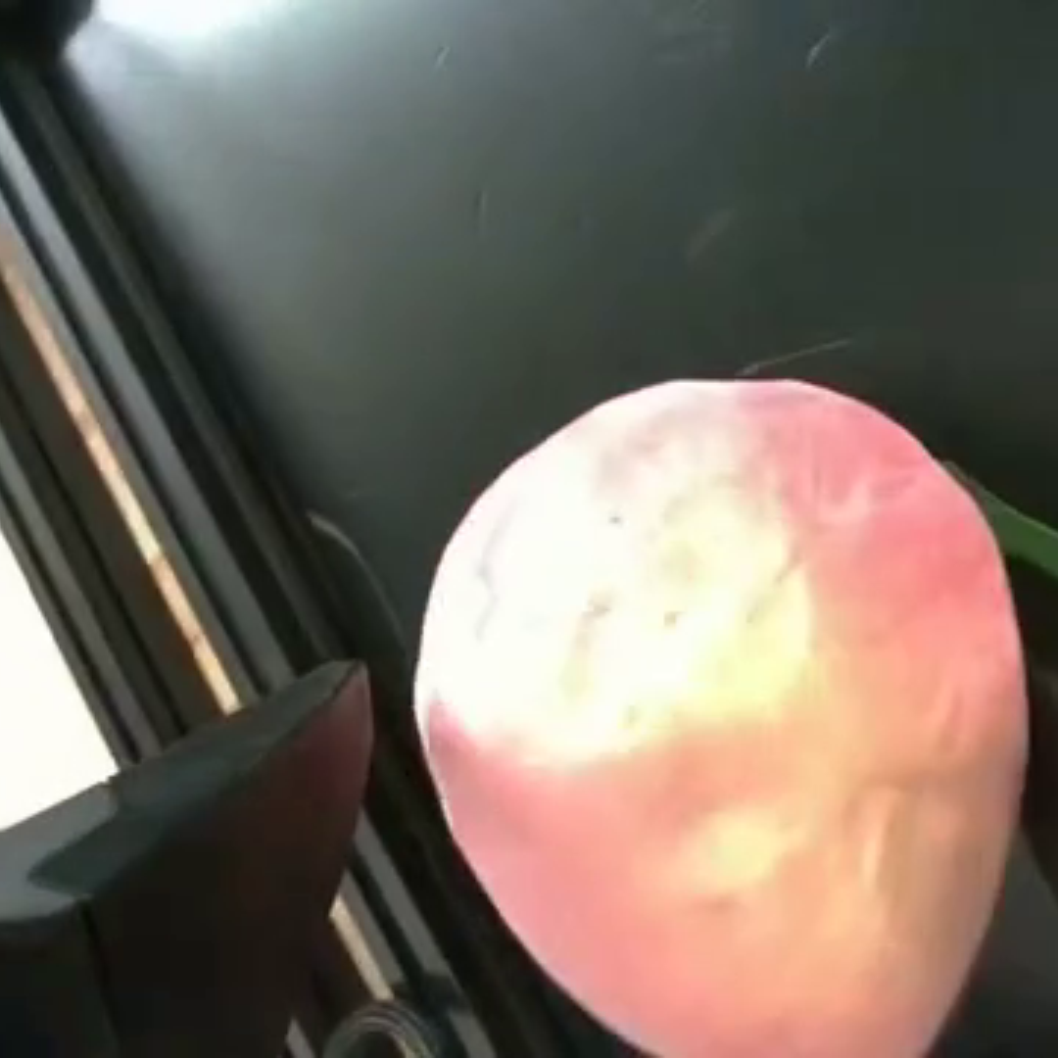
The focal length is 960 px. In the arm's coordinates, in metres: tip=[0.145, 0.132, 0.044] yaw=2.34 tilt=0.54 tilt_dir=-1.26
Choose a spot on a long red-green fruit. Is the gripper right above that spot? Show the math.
Long red-green fruit: at (721, 665)
Going straight down, the gripper lands at: (690, 704)
Gap right in the picture: about 0.011 m
Gap up in the picture: about 0.010 m
Picture right, in the arm's axes = (cos(yaw), sin(yaw)) = (cos(2.34), sin(2.34)) = (-0.696, 0.718)
Picture up, in the arm's axes = (-sin(yaw), cos(yaw)) = (-0.718, -0.696)
Move = gap right * picture right + gap up * picture up = 0.011 * (-0.696, 0.718) + 0.010 * (-0.718, -0.696) = (-0.015, 0.001) m
Goal = tip + move = (0.145, 0.132) + (-0.015, 0.001) = (0.130, 0.133) m
Length of the move = sqrt((-0.015)^2 + 0.001^2) = 0.015 m
Lined up (within 0.02 m)? 0.015 < 0.02, so yes
